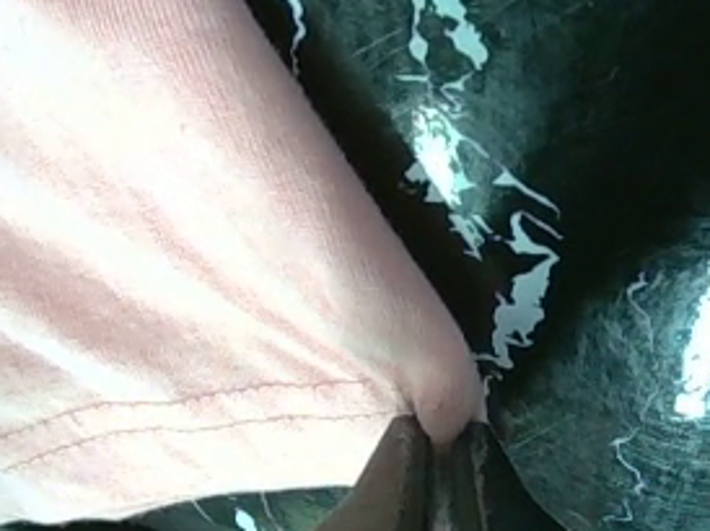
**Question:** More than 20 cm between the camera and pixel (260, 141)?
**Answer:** No

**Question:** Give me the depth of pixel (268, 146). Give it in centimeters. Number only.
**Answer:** 11.8

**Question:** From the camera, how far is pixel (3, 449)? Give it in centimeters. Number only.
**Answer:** 19.5

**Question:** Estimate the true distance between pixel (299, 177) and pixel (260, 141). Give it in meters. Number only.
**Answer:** 0.006

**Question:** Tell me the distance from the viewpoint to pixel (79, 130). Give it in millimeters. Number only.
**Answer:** 128

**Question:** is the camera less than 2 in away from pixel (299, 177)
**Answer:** No

